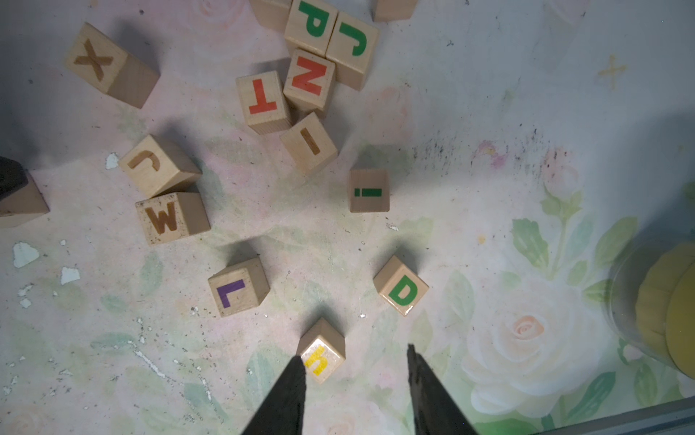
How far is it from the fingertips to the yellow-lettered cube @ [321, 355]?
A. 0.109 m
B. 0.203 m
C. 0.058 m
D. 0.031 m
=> A. 0.109 m
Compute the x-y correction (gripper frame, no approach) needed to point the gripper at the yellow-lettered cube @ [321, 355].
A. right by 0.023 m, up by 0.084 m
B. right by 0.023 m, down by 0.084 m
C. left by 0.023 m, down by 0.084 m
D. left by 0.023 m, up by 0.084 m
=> C. left by 0.023 m, down by 0.084 m
